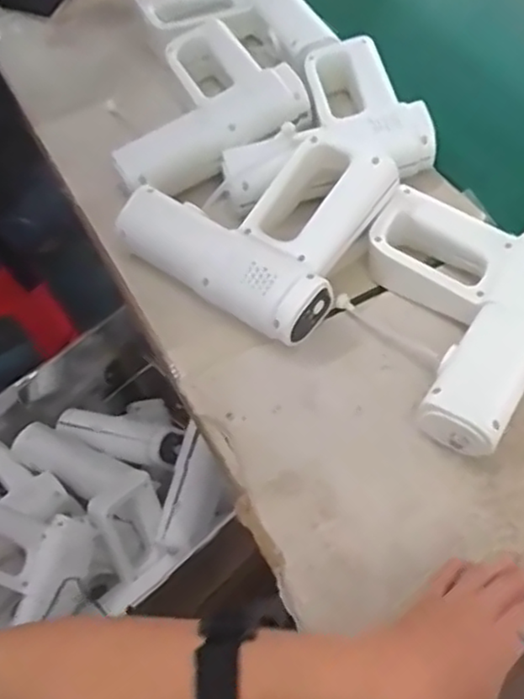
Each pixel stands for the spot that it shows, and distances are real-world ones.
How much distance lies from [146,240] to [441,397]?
12.18 inches

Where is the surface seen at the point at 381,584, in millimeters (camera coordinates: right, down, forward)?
(86, 169, 474)

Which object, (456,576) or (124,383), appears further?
(124,383)

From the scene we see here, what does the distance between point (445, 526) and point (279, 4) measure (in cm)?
61.5

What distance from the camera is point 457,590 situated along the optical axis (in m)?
0.432

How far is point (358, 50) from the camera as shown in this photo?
72.4 centimetres

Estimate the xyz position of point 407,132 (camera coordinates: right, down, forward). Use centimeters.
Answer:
(14.2, -21.2, 65.6)

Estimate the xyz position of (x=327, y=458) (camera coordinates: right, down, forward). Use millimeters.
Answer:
(53, 88, 534)

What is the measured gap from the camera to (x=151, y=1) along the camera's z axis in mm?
814

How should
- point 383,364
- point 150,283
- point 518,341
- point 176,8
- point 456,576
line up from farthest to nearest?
1. point 176,8
2. point 150,283
3. point 383,364
4. point 518,341
5. point 456,576

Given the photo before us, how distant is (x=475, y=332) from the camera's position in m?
0.530

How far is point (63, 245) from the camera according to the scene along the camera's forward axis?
1.396 meters

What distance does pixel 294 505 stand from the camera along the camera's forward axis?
0.515 m

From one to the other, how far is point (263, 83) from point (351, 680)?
56.2cm

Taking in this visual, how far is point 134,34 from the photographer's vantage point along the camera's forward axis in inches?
34.28

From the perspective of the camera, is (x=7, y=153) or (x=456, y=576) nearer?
(x=456, y=576)

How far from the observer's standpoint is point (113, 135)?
2.567 ft

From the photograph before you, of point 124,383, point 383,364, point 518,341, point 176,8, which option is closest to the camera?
point 518,341

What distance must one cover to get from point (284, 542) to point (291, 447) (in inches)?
3.16

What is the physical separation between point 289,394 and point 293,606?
0.574 ft

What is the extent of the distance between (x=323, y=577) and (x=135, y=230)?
0.355 metres

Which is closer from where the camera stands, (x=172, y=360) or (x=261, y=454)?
(x=261, y=454)

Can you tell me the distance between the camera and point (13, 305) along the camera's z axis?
3.346 ft
